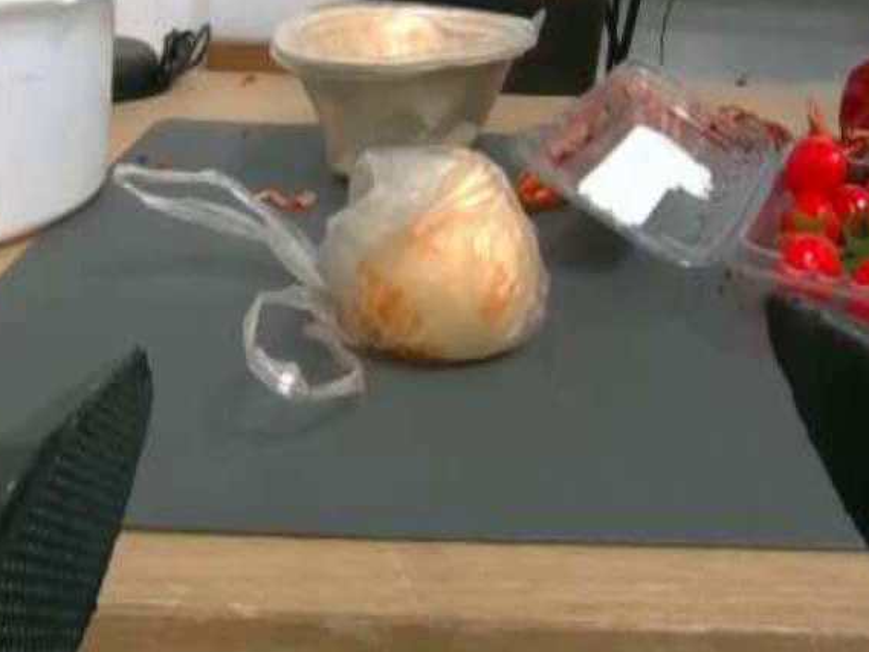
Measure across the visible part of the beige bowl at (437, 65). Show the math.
Actual size: about 14.0 cm
Endpoints: (309, 97), (533, 43)
Size in the image = sqrt((533 - 309)^2 + (97 - 43)^2) = 230 px
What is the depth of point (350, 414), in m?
0.254
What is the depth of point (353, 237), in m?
0.275
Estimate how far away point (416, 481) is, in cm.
22.6
